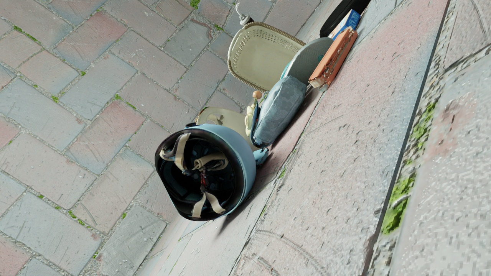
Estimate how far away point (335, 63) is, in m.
0.752
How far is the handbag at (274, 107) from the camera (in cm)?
88.6
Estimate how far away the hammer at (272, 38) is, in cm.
118.5
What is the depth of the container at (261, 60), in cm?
106.7
